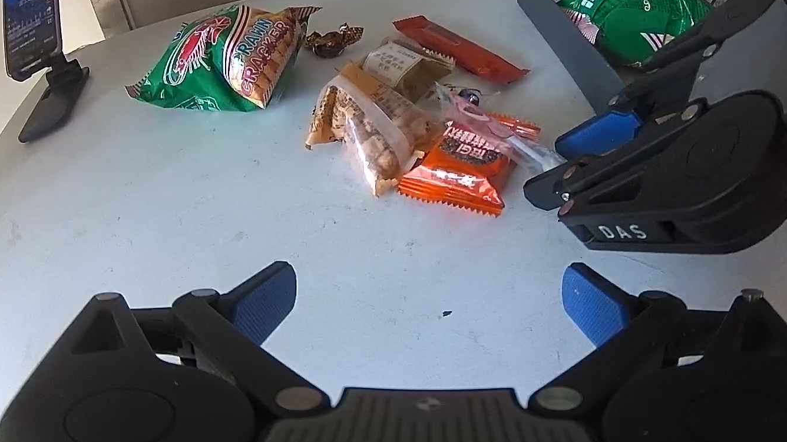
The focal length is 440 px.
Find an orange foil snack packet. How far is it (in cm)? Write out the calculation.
Pixel: (462, 171)
Endpoints: (423, 158), (508, 177)
Size in pixels = √((508 − 423)² + (177 − 158)²) = 87 px
Physical size ≈ 4.4 cm
Distance from the camera = focal length × physical size ÷ size in pixels = 440 × 4.4 ÷ 87 = 22.3 cm
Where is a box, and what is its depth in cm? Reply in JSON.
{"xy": [596, 78], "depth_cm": 26.5}
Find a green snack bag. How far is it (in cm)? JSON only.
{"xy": [232, 57], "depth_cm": 24.8}
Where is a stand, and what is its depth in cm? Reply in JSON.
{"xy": [66, 78], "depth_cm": 35.1}
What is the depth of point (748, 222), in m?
0.087
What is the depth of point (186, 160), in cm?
26.2
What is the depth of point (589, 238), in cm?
15.1
